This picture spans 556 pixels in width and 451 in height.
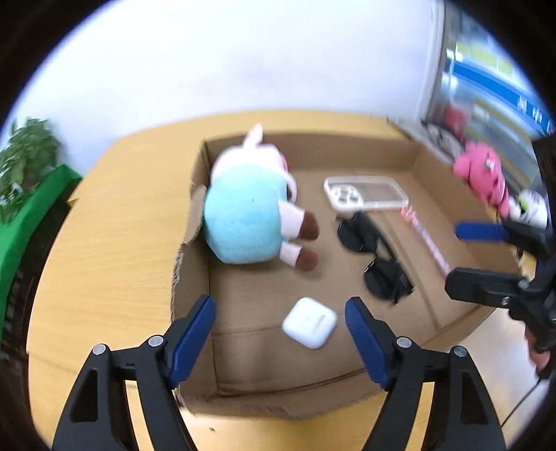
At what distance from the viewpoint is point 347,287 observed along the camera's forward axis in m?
0.23

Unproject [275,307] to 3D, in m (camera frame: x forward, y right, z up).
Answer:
(0.218, -0.004, -0.071)

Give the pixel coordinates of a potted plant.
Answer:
(28, 156)

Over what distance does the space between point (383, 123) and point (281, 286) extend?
77.5 cm

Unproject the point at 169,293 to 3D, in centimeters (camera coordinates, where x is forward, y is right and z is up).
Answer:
(22.5, -13.1, -6.3)

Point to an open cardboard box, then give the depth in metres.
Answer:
(348, 153), 0.360 metres

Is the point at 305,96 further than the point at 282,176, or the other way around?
the point at 305,96

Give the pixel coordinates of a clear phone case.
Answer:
(365, 193)

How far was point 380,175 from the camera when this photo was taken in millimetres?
390

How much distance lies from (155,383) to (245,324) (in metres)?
0.16

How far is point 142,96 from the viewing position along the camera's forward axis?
513 millimetres

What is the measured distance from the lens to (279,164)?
0.783 ft

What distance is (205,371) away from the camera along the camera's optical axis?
0.15 meters

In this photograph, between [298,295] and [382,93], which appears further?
[382,93]

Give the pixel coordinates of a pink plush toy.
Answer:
(483, 173)

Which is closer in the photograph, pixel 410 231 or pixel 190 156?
pixel 410 231

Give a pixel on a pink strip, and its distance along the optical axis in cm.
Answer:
(427,239), 27.2 cm

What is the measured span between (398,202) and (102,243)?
1.689 feet

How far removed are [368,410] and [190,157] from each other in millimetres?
539

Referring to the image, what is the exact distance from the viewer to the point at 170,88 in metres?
0.53

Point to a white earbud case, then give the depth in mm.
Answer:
(309,323), 185 mm

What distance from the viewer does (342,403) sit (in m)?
0.10

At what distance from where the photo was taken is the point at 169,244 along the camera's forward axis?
27.0cm
